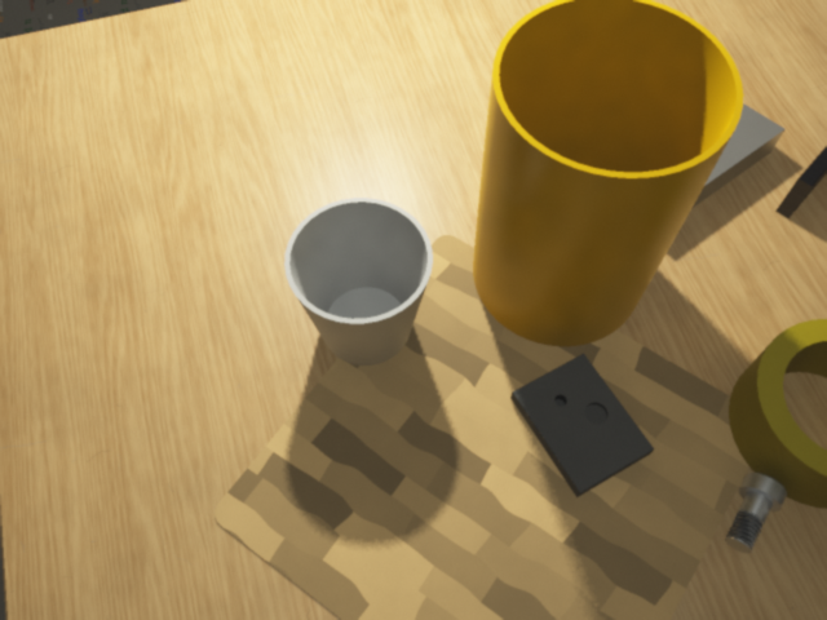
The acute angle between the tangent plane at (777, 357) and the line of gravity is 90°.
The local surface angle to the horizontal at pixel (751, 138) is 8°.
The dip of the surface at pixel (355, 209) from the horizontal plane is 81°.
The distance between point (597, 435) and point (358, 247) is 8 in.
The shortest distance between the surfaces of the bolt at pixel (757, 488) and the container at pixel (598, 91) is 5 in.
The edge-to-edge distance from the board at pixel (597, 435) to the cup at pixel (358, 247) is 3 in.
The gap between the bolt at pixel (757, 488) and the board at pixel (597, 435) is 2 in.
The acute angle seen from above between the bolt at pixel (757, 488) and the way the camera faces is 34°.
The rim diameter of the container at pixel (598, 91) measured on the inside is 5 in.
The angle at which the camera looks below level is 62°.
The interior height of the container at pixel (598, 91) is 7 in.
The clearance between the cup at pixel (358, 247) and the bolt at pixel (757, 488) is 9 in.
